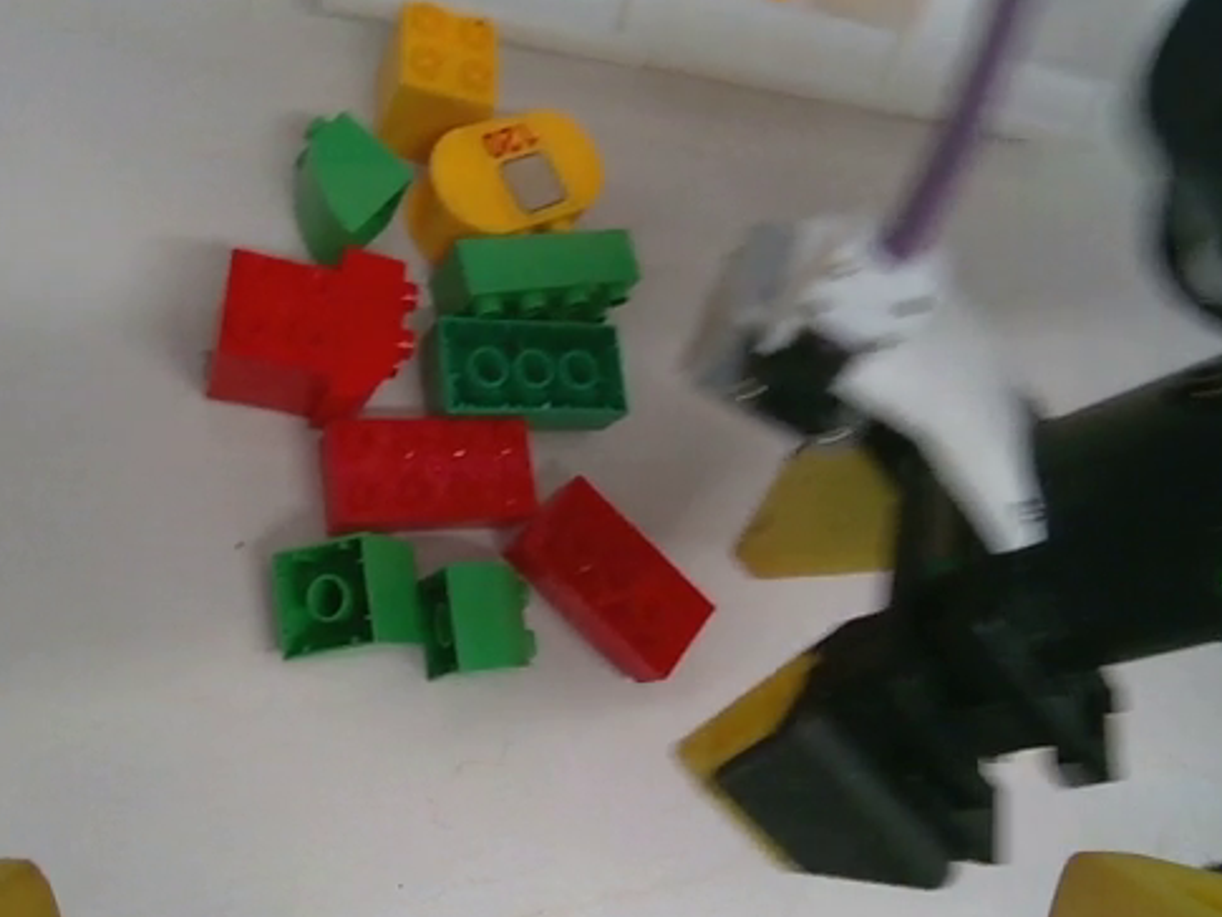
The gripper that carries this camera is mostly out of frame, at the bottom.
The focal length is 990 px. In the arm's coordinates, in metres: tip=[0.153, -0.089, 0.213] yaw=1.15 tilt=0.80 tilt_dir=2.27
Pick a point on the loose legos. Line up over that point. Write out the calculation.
Loose legos: pixel (462, 394)
Going straight down, the gripper lands at: (255, 835)
Offset right in the image: about 0.054 m
Offset up in the image: about 0.134 m
Image right, in the arm's axes = (cos(yaw), sin(yaw)) = (cos(1.15), sin(1.15)) = (0.408, 0.913)
Image up, in the arm's axes = (-sin(yaw), cos(yaw)) = (-0.913, 0.408)
Move = offset right * image right + offset up * image up = 0.054 * (0.408, 0.913) + 0.134 * (-0.913, 0.408) = (-0.100, 0.104) m
Target = tip + move = (0.153, -0.089) + (-0.100, 0.104) = (0.053, 0.015) m
Distance to move = sqrt((-0.100)^2 + 0.104^2) = 0.144 m
Lined up to begin with (within 0.02 m)? 0.144 >= 0.02, so no
